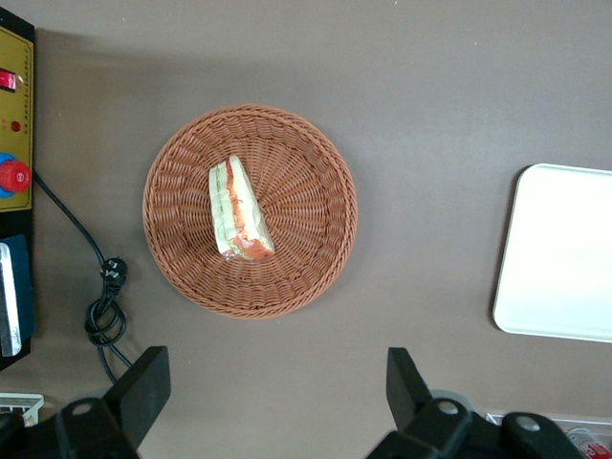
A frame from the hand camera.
What's the distance to pixel x=178, y=187 from the camera position? Tell me briefly.
=> The camera is 0.533 m from pixel x=178, y=187.
What's the spatial distance between pixel x=199, y=375 and pixel x=240, y=283? Tell me briefly.
=> It comes to 0.174 m.
Can you tell how far pixel x=458, y=438 is from the camera? Tell me briefly.
=> Its depth is about 0.092 m.
What's the camera's distance to pixel x=240, y=283? Tell me briefly.
=> Looks like 0.560 m.
Pixel x=199, y=375 — depth? Tell me briefly.
=> It's about 0.596 m away.
Distance from camera to pixel x=496, y=352: does it exceed 0.4 m? Write 1 for yes and 0 for no.
=> 1
I'd like the distance from the camera to pixel x=61, y=197. Tell me briefly.
=> That's 0.553 m.
How far into the scene is pixel x=535, y=43, counting from the camera? Tell me briefly.
=> The depth is 0.530 m.
